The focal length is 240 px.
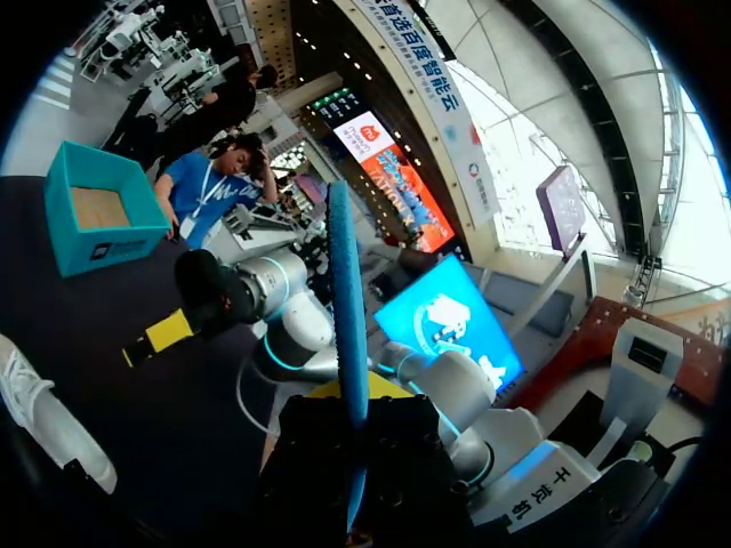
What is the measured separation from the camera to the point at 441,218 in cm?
728.4

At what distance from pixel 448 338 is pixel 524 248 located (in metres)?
6.360

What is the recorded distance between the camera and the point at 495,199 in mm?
6802

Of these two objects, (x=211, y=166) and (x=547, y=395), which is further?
(x=547, y=395)

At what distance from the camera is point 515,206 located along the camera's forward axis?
615.8 cm

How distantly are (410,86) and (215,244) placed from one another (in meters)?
6.702

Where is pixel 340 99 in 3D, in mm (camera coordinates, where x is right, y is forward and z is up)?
(-761, 6436, 6017)

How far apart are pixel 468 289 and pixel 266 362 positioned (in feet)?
4.518

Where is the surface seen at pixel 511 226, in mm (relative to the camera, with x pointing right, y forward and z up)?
(4798, 6693, 1727)

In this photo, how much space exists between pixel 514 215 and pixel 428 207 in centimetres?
283.3

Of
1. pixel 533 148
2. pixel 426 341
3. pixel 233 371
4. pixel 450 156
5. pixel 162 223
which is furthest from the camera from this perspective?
pixel 450 156

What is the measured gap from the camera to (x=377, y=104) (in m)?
6.449

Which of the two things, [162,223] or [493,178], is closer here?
[162,223]

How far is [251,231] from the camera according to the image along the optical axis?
2.997 m

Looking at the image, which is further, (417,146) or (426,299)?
(417,146)

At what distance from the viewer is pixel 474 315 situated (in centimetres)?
145.8

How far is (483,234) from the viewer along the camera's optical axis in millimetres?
7164

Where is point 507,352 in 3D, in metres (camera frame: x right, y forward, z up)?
(1.014, 1.432, -0.512)

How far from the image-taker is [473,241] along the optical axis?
716.3 cm

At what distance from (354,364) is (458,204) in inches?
301.15

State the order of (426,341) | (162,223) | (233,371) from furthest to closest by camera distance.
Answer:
(426,341) → (233,371) → (162,223)

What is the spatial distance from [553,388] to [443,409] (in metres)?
2.184

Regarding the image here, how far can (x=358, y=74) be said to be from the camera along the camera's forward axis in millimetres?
5751
